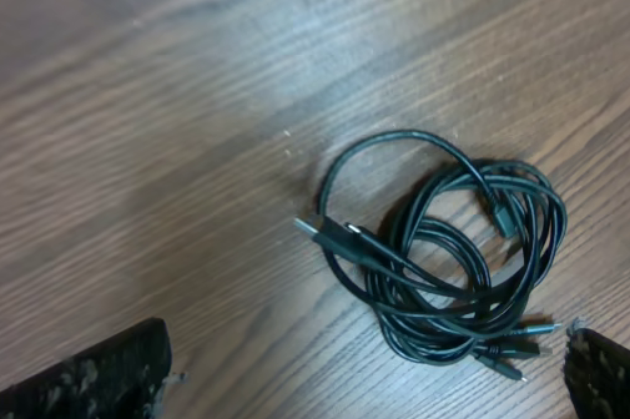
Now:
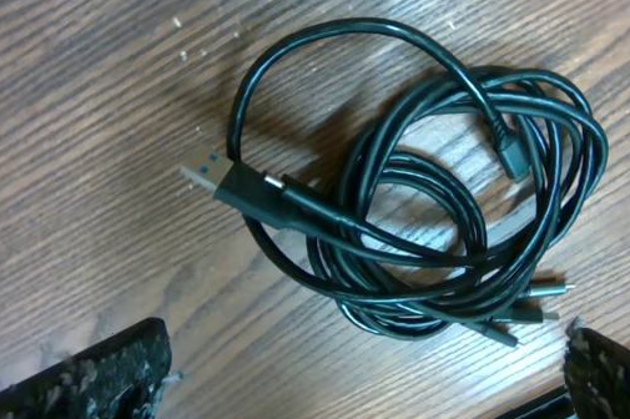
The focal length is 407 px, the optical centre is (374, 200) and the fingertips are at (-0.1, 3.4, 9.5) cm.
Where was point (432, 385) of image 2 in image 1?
out of view
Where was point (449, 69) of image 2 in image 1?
[459, 159]
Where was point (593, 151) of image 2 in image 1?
[557, 215]
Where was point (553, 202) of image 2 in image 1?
[534, 252]
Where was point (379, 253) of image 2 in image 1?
[419, 283]
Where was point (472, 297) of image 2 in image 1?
[485, 320]
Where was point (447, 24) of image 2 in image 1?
[453, 134]
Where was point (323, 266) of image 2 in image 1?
[378, 293]
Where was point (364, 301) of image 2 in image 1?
[409, 315]
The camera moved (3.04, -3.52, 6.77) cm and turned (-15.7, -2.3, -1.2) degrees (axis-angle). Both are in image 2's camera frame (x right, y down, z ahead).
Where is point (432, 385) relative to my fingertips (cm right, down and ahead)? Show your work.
Same point in image 1: out of view, so can't triangulate
Depth by eye ≈ 24.4 cm
Right of the camera = (x − centre x) × depth ÷ focal length = (432 − 374) × 24.4 ÷ 407 = 3.5 cm
Down from the camera = (y − centre y) × depth ÷ focal length = (385 − 200) × 24.4 ÷ 407 = 11.1 cm
Offset = (right, down, depth) − fingertips = (3.5, 11.1, 24.4) − (-0.1, 3.4, 9.5) = (3.6, 7.7, 14.9) cm
Between the fingers? no
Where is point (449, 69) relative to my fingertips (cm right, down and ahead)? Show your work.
Same point in image 1: (459, 159)
Lens distortion: small
Corrected for the turn = (459, 159) rotated by (15.7, 2.3, 1.2) degrees = (485, 41)
Shift in x = 485 − 449 = 36 px
Pixels from centre = 485 − 374 = 111 px
Depth = (focal length × move right − pixels from centre × move ahead) ÷ shift = (407 × 3.04 − 111 × 6.77) ÷ 36 = (1237.28 − 751.47) ÷ 36 = 485.81 ÷ 36 = 13.5 cm
Right of the camera = (x − centre x) × depth ÷ focal length = (449 − 374) × 13.5 ÷ 407 = 2.5 cm
Down from the camera = (y − centre y) × depth ÷ focal length = (69 − 200) × 13.5 ÷ 407 = -4.3 cm
Offset = (right, down, depth) − fingertips = (2.5, -4.3, 13.5) − (-0.1, 3.4, 9.5) = (2.6, -7.7, 4.0) cm
Between the fingers? no
